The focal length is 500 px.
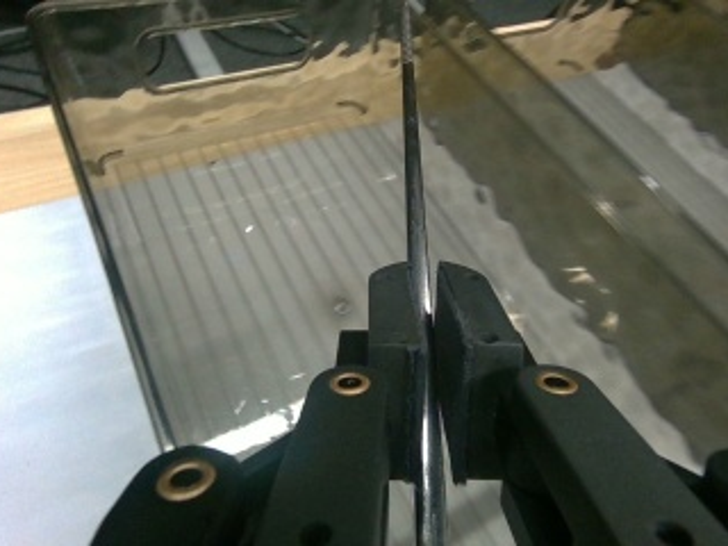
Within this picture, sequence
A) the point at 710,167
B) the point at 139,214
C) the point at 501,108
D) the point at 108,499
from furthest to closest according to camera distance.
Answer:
1. the point at 710,167
2. the point at 139,214
3. the point at 501,108
4. the point at 108,499

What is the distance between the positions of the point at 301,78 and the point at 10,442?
20.7 centimetres

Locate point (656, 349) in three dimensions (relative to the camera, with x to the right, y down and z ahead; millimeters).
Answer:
(103, 27, 171)

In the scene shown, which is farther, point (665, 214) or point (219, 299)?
point (219, 299)

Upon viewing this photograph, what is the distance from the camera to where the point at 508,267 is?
22.7 cm

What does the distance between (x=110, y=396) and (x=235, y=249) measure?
7.9 centimetres

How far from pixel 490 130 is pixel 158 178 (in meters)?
0.159

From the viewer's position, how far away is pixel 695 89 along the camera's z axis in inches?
11.96

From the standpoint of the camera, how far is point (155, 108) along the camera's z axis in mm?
241

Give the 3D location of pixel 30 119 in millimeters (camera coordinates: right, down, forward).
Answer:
(-186, -86, 279)

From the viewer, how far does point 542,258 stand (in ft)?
0.681

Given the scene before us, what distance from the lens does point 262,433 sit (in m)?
0.183

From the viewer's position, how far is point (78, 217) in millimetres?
225

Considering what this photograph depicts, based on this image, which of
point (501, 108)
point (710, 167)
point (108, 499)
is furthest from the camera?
point (710, 167)

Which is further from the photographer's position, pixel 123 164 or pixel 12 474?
pixel 123 164

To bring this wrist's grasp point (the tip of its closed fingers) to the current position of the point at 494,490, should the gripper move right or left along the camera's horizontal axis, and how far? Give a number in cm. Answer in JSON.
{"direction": "right", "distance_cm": 3.6}

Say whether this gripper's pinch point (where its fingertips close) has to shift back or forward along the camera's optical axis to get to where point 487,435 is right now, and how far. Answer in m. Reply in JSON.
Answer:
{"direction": "back", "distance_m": 0.040}

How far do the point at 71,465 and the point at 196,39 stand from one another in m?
0.183

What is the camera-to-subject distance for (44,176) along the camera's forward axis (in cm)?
25.9

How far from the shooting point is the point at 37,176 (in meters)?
0.258

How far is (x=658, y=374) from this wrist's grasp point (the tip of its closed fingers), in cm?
11.5

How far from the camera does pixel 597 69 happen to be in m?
0.353

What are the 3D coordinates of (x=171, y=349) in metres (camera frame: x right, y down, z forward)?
(-0.076, 0.030, 0.197)

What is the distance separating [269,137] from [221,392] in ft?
0.469

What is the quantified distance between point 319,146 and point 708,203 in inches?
9.25

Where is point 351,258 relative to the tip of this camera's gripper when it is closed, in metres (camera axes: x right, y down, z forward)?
(-0.018, -0.014, 0.119)

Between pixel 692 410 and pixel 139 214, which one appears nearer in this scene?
pixel 692 410
